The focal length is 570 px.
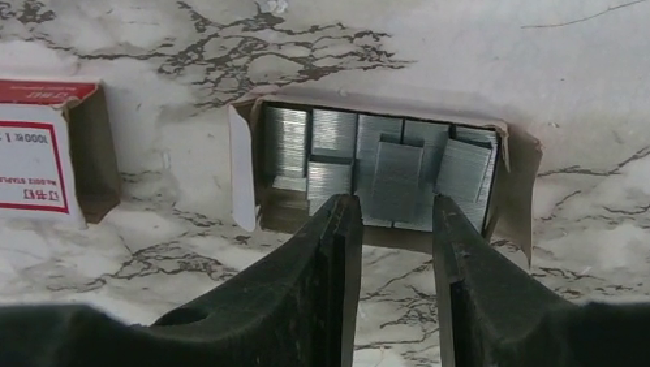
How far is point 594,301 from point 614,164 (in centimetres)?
5.3

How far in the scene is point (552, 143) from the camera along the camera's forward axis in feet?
0.508

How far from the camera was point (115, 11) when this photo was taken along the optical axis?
16.2cm

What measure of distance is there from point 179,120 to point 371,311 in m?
0.087

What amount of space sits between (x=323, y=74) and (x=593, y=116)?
0.253 feet

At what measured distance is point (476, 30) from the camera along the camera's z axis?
0.145m

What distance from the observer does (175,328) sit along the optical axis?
0.071 meters

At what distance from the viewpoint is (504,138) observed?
0.150 m

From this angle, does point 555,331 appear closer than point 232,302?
Yes

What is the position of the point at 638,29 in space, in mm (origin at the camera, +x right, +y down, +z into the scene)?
(83, -41, 136)

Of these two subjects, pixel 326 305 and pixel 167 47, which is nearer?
pixel 326 305

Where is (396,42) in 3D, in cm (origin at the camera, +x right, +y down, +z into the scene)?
(2.0, -3.9, 15.1)

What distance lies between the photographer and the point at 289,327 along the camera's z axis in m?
0.073

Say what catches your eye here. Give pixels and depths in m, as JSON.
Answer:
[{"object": "staples", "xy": [381, 162], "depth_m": 0.160}]

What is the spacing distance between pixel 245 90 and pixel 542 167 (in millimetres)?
89

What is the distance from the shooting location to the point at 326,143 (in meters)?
0.162

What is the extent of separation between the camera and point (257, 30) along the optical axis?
157 mm

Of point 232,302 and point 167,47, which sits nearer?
point 232,302
